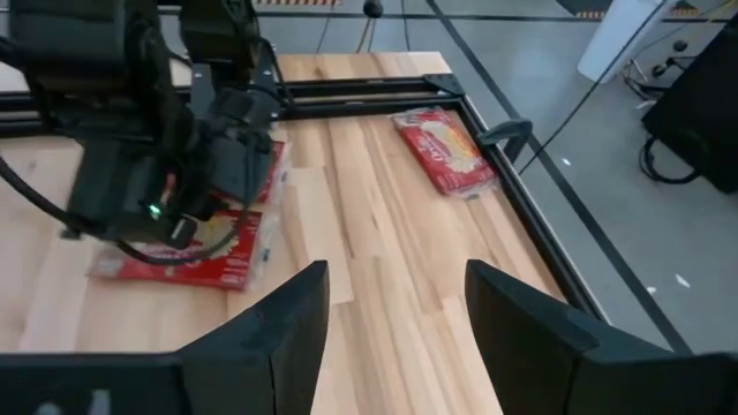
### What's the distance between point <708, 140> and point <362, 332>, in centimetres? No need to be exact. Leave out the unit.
235

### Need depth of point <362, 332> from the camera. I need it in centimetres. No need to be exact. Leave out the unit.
40

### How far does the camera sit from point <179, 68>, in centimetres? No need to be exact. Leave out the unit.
62

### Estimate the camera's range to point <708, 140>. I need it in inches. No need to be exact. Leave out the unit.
74

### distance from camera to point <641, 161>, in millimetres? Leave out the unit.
2053

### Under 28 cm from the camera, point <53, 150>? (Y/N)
N

